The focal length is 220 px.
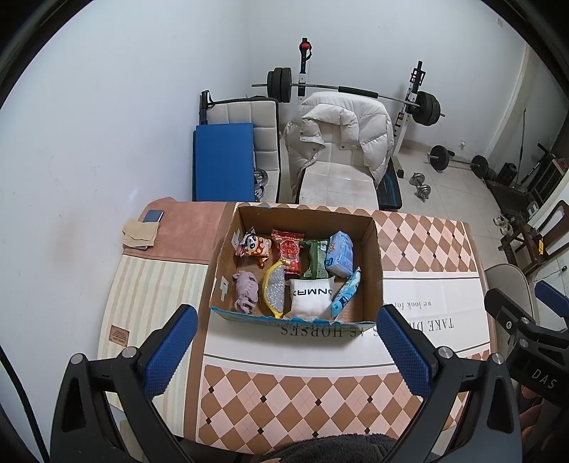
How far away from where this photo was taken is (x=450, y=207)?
1.64m

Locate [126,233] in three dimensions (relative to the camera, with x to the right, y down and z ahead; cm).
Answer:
(-51.6, -2.5, 56.8)

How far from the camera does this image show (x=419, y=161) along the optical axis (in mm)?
1977

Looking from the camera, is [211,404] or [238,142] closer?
[211,404]

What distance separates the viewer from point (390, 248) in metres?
0.58

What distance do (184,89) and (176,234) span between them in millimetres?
682

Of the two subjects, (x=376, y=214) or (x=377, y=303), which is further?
(x=376, y=214)

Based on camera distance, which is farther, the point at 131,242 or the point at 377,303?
the point at 131,242

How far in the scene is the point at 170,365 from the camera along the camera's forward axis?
78 mm

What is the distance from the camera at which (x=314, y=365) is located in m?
0.42

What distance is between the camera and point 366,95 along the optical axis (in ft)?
4.71

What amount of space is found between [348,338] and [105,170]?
0.79 m

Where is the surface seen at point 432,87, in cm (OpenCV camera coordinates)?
(148.6, -155.1, 141.7)

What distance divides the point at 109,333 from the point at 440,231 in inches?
42.93

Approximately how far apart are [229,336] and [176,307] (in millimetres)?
164

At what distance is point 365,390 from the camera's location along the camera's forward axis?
0.38m

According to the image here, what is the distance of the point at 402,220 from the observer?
2.061 ft

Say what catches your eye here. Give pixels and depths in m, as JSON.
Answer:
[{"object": "draped white jacket", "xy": [350, 129], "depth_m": 1.030}, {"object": "white sock", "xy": [311, 297], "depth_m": 0.444}, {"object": "blue tissue pack", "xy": [340, 253], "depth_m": 0.496}, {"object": "lilac cloth", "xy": [245, 290], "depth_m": 0.460}, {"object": "cardboard box", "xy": [373, 256], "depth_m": 0.469}]
